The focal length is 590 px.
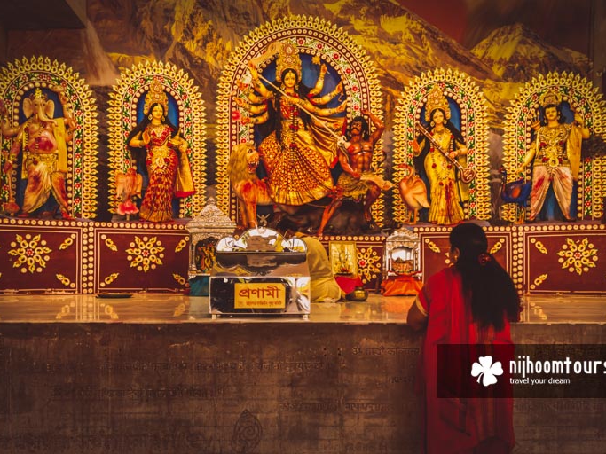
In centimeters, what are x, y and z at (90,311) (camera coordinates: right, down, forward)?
(-173, 69, 483)

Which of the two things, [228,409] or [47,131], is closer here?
[228,409]

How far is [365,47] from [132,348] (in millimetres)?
6404

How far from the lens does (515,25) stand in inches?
356

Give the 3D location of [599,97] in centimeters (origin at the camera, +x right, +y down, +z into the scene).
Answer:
(411, -180, 801)

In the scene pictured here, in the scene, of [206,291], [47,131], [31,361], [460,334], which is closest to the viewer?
[460,334]

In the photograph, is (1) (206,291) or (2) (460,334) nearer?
(2) (460,334)

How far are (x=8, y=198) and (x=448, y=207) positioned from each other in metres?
5.98

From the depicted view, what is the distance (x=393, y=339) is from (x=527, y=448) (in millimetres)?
1127

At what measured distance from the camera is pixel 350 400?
12.8 feet

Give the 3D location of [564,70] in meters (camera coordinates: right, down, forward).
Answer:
(4.00, -2.39, 8.85)

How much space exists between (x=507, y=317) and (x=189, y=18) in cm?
706

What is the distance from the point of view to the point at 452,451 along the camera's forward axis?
327 cm

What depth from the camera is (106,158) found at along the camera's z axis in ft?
27.4

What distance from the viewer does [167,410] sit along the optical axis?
3.86 metres

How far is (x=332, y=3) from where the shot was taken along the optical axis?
29.2ft

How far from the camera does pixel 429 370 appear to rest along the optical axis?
11.1ft

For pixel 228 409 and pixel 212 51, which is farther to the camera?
pixel 212 51

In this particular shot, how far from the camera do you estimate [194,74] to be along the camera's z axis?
339 inches

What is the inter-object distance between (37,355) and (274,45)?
232 inches

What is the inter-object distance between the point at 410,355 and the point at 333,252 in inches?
147

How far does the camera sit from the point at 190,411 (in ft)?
12.7

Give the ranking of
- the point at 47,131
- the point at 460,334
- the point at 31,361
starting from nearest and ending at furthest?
1. the point at 460,334
2. the point at 31,361
3. the point at 47,131
